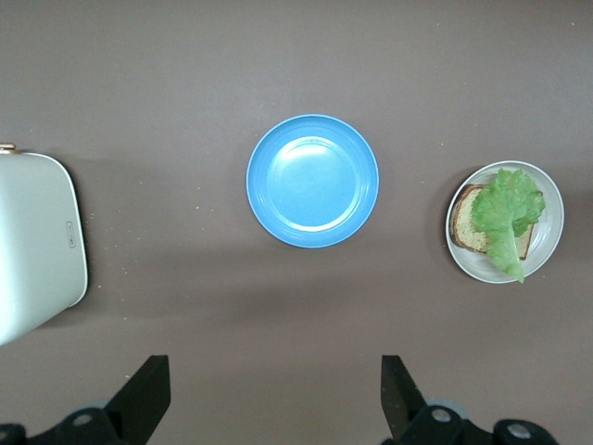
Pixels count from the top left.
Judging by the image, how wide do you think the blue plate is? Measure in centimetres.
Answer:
20.1 centimeters
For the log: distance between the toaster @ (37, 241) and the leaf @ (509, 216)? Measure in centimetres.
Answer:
65.0 centimeters
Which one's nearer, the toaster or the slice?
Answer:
The toaster
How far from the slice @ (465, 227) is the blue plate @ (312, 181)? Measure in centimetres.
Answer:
25.4 centimeters
